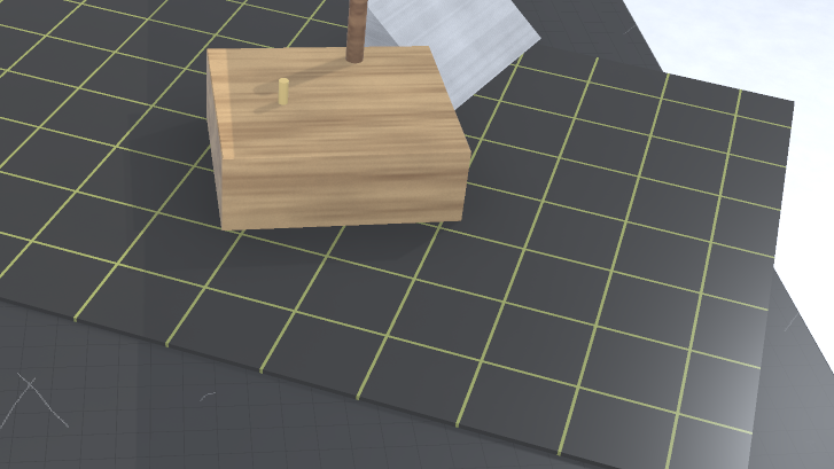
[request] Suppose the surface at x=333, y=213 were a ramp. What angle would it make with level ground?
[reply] About 90 degrees.
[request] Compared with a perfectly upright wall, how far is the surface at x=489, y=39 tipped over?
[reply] About 54 degrees.
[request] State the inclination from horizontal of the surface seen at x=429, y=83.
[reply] About 0 degrees.
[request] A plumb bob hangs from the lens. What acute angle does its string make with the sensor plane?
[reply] About 37 degrees.
